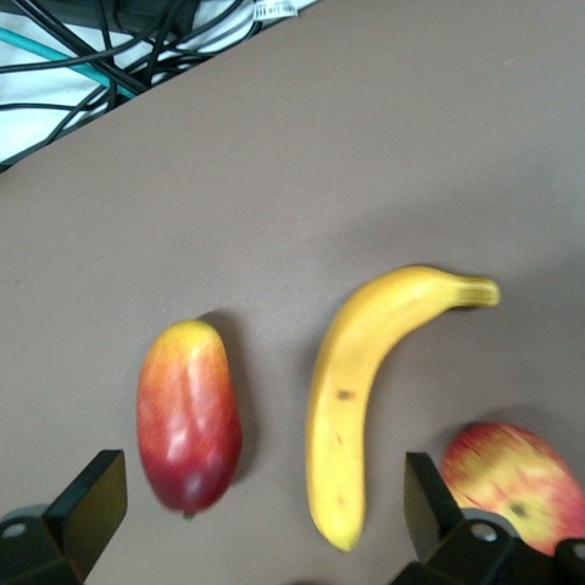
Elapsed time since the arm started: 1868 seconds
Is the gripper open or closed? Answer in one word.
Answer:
Open
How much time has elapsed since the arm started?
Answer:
1868 seconds have elapsed since the arm started.
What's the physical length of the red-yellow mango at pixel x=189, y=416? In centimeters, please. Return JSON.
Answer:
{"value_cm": 11.3}
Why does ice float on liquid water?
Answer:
Ice floats because it is less dense than liquid water.
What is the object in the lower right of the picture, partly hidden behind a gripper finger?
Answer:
It is a red and yellow apple.
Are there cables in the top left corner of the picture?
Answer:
Yes, there are several cables.
